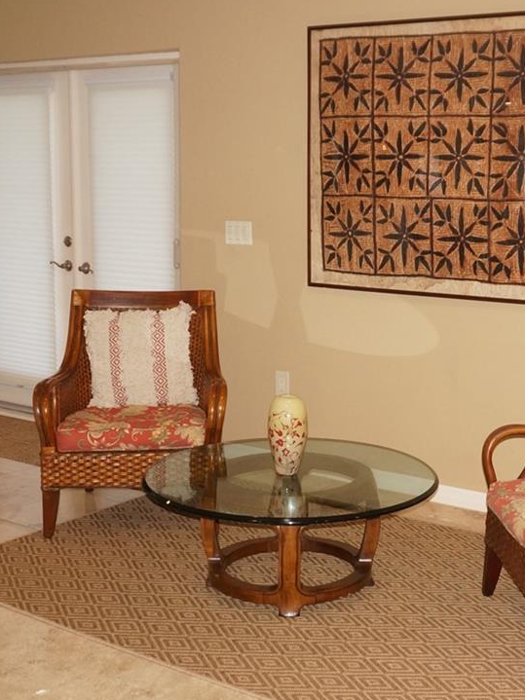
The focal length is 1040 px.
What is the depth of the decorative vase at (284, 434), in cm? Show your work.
Endpoints: (287, 393), (287, 476)
Real size ~ 29.3 cm
Size in the image = 476 - 393 = 83 px
Distance = focal length * real size / size in the image = 1040 * 29.3 / 83 = 367.1 cm
